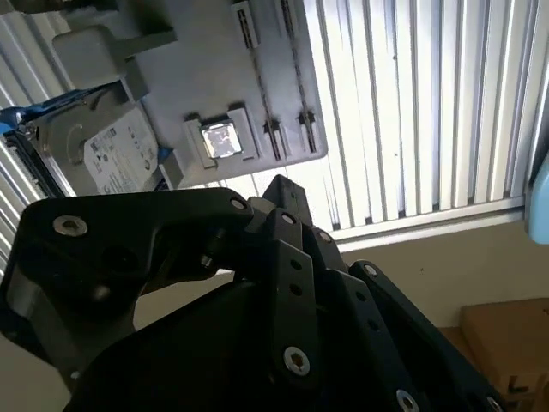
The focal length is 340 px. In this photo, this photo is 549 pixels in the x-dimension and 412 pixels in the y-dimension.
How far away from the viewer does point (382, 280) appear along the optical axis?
11.2 cm

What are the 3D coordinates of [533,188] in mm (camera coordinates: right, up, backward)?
(280, 18, -363)

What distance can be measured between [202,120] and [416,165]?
0.774ft

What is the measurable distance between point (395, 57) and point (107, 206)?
0.31 m

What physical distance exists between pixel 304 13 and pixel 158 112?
16.6cm

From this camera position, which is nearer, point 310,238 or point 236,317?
point 236,317

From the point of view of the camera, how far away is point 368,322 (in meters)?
0.08

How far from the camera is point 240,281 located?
8.9 cm

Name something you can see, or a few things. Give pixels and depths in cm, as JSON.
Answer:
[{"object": "small square processor chip", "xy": [220, 140], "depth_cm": 33.9}]

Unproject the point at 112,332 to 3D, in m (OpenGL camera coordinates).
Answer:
(-0.032, -0.025, -0.067)

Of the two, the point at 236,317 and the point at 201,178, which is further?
the point at 201,178

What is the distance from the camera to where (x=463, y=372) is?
8.2 cm

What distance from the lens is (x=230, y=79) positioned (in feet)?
1.05

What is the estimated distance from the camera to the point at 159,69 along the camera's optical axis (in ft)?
1.03

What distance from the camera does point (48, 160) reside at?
21.0 centimetres

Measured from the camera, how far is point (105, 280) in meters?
0.07

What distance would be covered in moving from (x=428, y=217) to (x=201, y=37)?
31.6 cm

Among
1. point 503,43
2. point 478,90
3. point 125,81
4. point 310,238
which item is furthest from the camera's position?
point 478,90
